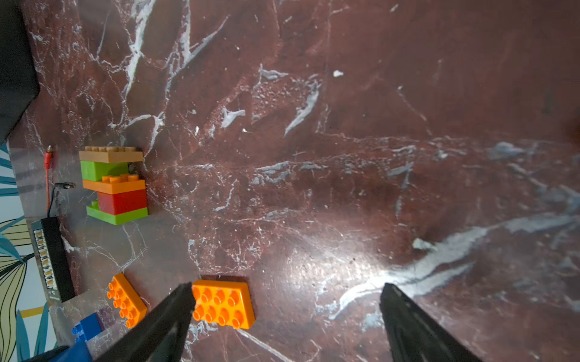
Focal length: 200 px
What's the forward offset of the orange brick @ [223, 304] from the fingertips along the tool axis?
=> Roughly 4.8 centimeters.
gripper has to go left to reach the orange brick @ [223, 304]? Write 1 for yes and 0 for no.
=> 1
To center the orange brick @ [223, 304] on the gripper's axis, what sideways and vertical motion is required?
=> Left by 5.4 centimeters and down by 8.2 centimeters.
